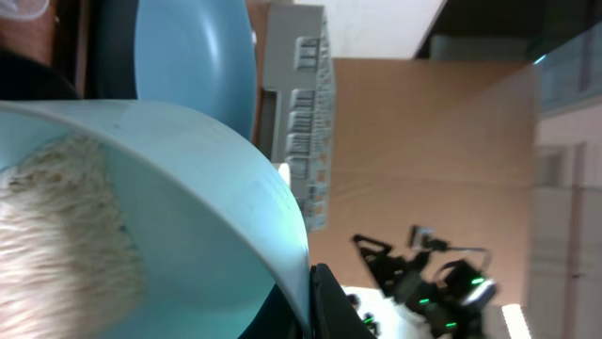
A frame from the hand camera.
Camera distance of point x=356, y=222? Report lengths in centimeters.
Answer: 108.3 centimeters
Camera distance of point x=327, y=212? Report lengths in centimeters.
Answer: 109.3 centimeters
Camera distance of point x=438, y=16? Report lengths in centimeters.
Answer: 77.2 centimeters
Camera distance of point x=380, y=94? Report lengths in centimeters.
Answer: 106.2 centimeters
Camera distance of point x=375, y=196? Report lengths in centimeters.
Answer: 107.2 centimeters
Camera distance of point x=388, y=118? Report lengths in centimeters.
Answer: 106.2 centimeters
